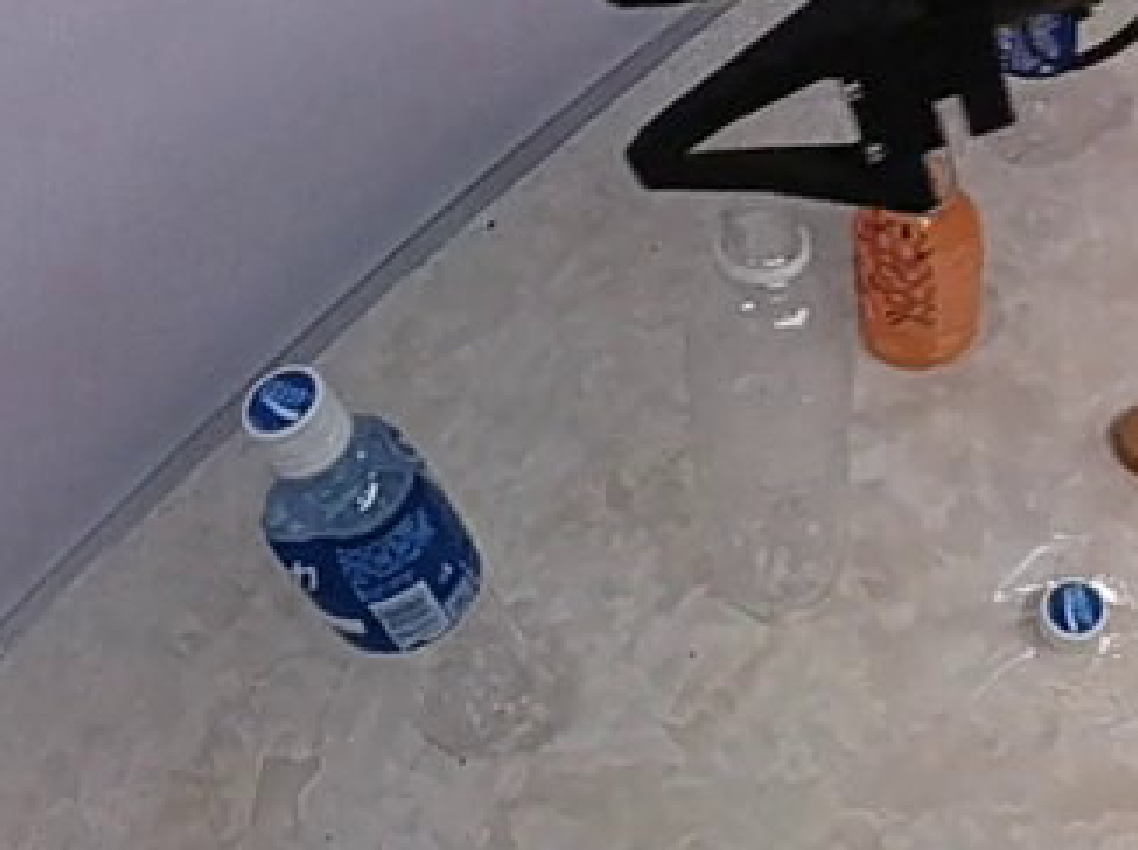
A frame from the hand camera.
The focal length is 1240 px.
1. Any idea how wide the round blue-and-white plastic cap at pixel x=292, y=411 is, in m? No need to be exact.
0.03m
2. Between the orange bottle at pixel x=922, y=264 and the blue label at pixel x=390, y=585, which is nearer the lens?
the blue label
